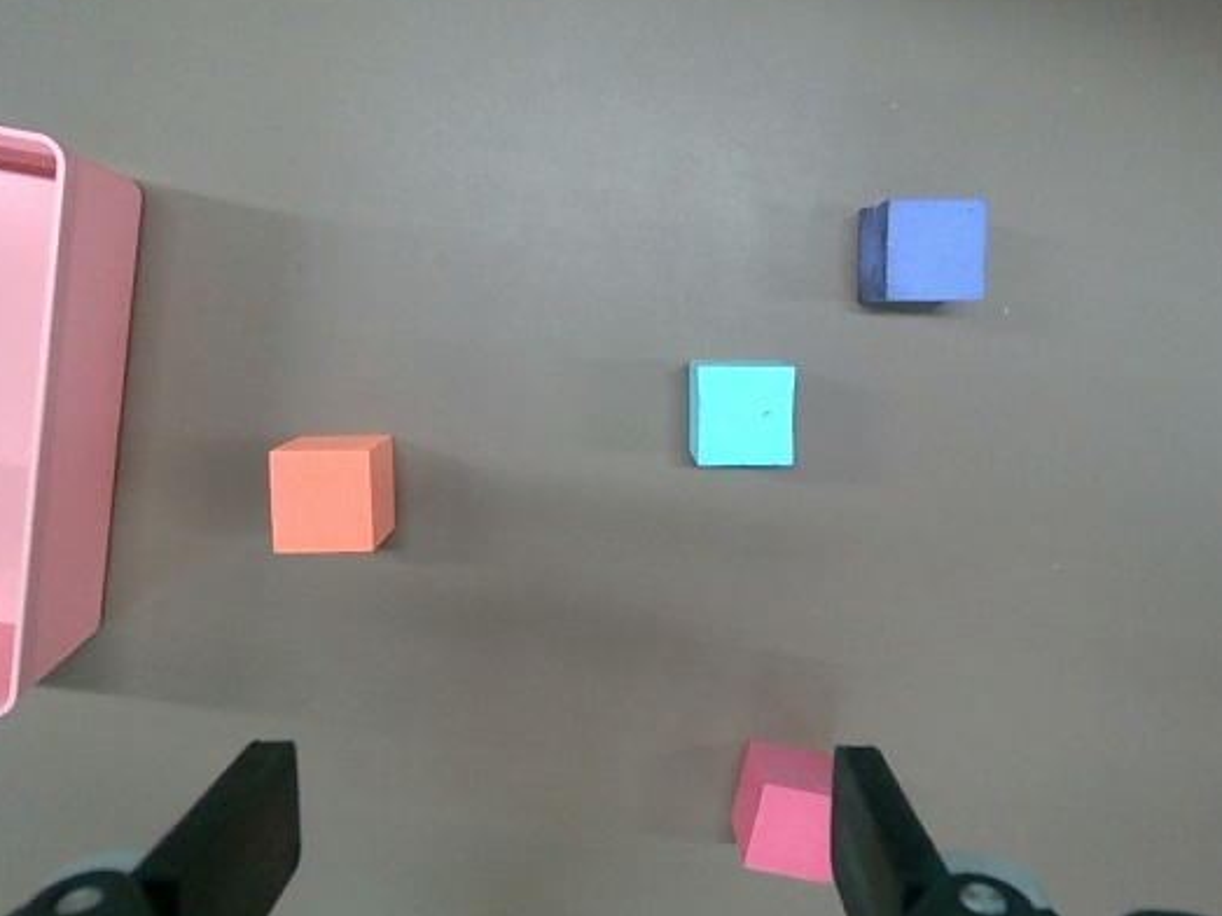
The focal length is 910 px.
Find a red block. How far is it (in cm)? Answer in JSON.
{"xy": [797, 814], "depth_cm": 56.8}
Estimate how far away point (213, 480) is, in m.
0.594
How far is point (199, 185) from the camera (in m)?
0.570
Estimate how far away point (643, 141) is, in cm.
57.4
